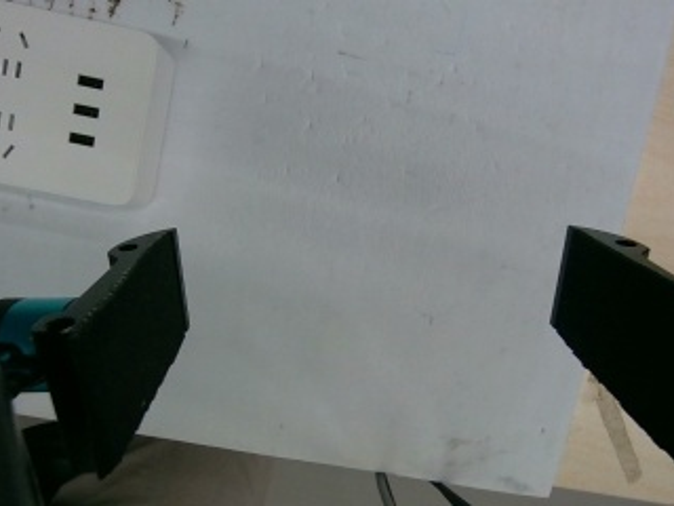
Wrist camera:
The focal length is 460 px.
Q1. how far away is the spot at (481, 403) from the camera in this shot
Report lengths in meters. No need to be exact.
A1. 0.28 meters.

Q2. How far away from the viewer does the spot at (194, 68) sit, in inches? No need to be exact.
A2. 10 inches.

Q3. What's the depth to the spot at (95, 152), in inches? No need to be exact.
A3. 9 inches.

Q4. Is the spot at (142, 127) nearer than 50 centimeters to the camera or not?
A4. Yes.

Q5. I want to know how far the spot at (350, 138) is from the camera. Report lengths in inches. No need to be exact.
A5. 10 inches.

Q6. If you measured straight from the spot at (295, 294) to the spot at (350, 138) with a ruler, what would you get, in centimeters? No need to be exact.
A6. 9 centimeters.

